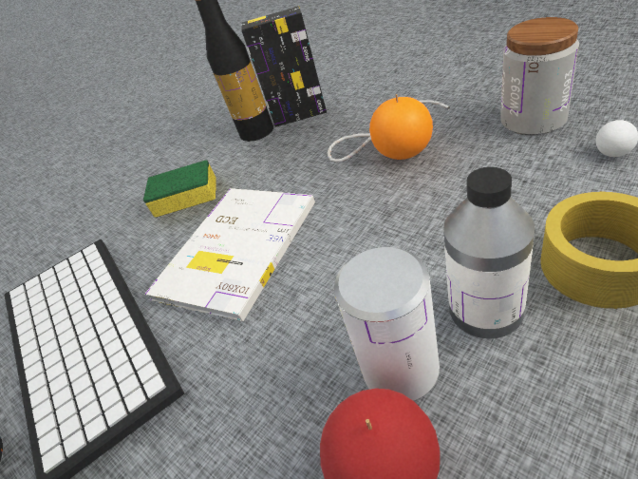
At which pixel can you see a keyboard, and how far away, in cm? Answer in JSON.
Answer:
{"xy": [84, 361], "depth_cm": 46.1}

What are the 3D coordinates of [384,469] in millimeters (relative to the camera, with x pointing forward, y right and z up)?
(263, 39, -137)

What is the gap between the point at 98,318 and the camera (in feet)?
1.629

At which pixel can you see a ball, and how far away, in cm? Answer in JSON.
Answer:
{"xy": [616, 138], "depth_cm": 47.7}

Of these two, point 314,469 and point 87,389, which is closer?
point 314,469

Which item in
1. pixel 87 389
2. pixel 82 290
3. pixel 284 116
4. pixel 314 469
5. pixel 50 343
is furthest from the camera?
pixel 284 116

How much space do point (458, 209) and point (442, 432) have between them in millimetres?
171

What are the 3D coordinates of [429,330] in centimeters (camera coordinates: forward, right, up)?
(31.1, 7.9, -6.4)

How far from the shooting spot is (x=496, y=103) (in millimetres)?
646

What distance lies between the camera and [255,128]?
28.56 inches

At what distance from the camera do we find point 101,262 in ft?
1.869

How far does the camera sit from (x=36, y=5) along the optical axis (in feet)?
7.607

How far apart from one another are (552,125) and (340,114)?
12.78 inches

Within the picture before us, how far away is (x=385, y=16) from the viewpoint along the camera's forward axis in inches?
40.07

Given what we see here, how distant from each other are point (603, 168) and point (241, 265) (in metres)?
0.429

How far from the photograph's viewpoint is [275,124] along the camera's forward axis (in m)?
0.751

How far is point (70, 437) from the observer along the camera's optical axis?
1.299 feet

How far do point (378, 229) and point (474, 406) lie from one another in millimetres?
229

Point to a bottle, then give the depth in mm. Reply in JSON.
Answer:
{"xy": [488, 257], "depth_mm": 312}

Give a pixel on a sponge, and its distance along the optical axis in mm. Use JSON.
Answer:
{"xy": [179, 188], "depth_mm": 621}
